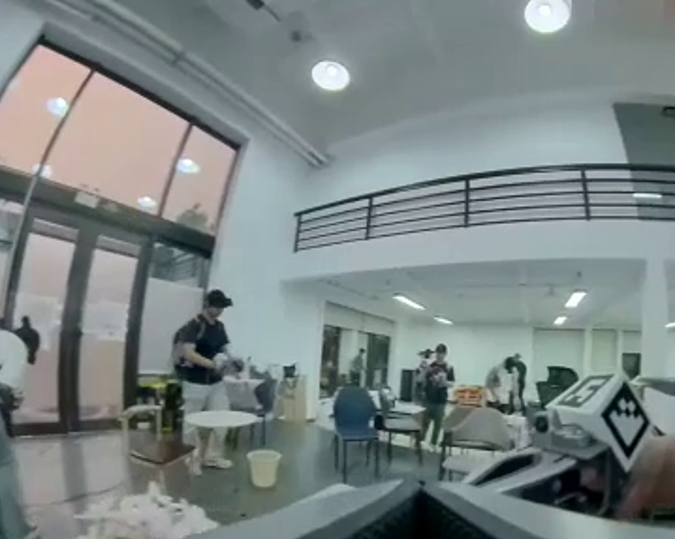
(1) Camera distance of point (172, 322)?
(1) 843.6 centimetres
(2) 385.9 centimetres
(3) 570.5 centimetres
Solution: 2
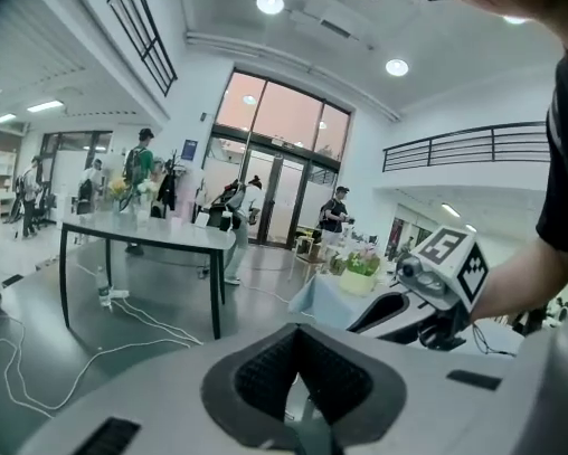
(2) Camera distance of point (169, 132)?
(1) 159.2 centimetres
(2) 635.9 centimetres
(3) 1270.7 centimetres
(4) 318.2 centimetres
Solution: 4
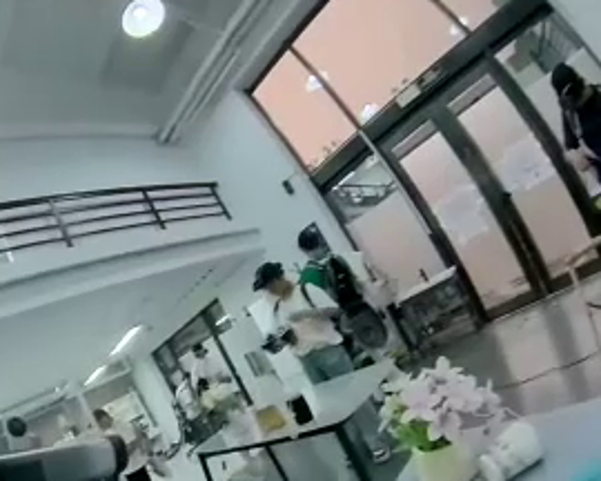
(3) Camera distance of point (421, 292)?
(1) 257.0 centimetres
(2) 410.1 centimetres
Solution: 2
